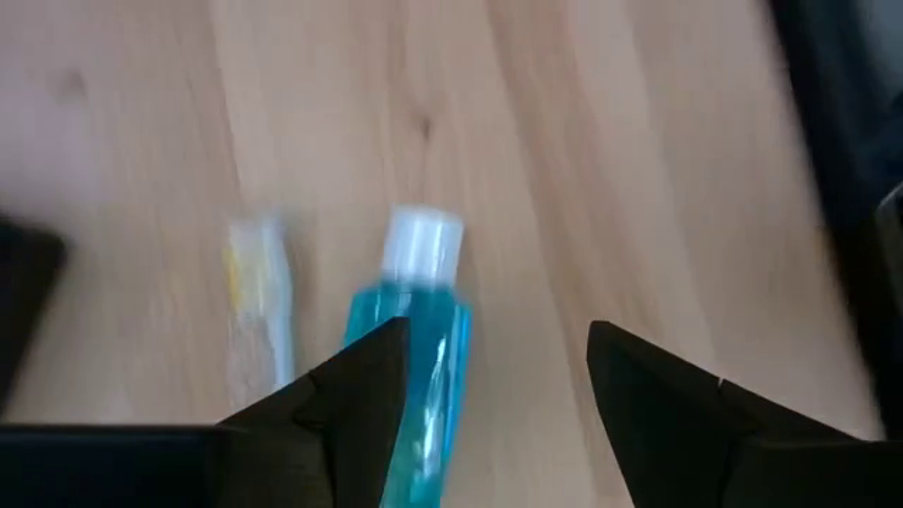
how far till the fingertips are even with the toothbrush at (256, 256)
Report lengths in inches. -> 2.0 inches.
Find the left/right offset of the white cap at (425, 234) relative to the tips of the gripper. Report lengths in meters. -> 0.020 meters left.
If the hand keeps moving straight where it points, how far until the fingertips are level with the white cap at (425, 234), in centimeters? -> 4.1 centimeters.
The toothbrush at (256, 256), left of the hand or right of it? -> Left.
